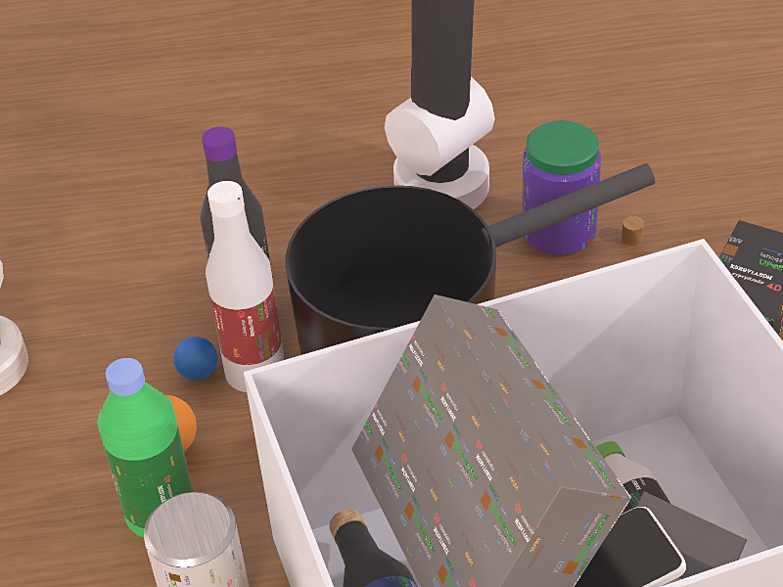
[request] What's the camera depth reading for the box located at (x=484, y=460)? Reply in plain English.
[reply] It's about 1.02 m away.
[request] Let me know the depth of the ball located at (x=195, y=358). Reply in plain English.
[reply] The ball located at (x=195, y=358) sits about 1.40 m away.
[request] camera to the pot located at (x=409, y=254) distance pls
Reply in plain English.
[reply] Somewhere near 1.50 m.
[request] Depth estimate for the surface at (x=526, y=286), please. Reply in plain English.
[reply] The depth is 1.50 m.
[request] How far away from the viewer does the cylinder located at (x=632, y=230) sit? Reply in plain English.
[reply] Maybe 1.52 m.
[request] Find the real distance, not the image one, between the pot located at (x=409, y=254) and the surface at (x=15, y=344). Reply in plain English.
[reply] They're about 0.41 m apart.
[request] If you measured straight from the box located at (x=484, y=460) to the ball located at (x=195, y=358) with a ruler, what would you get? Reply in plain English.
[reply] ~0.46 m
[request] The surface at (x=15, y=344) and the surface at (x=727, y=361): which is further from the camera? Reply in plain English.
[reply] It would be the surface at (x=15, y=344).
